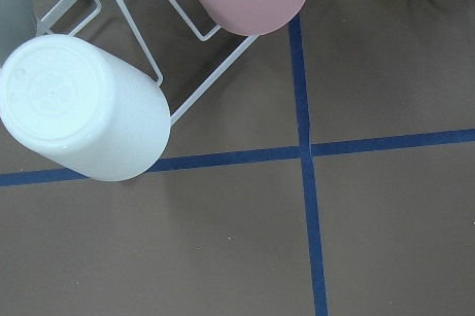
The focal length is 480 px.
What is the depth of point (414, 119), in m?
0.374
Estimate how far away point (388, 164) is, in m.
0.374
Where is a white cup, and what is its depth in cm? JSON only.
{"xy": [72, 102], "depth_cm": 22.5}
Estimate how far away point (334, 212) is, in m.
0.376
